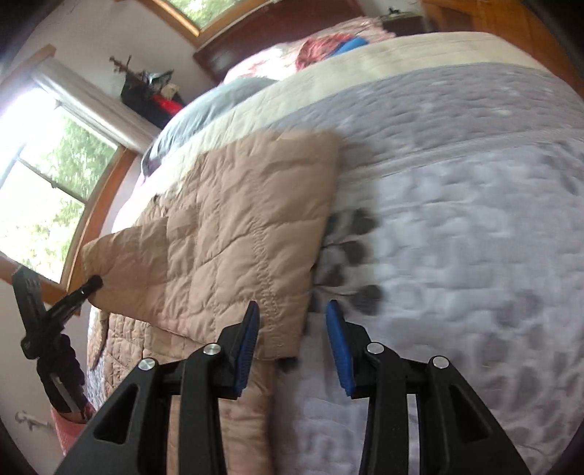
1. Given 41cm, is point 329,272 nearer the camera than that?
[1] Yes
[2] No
1
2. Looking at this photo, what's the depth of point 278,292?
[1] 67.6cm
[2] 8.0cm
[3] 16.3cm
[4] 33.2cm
3
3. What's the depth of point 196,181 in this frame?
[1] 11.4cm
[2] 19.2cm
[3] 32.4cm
3
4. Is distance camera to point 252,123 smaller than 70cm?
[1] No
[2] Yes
2
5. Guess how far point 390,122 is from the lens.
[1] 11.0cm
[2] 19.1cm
2
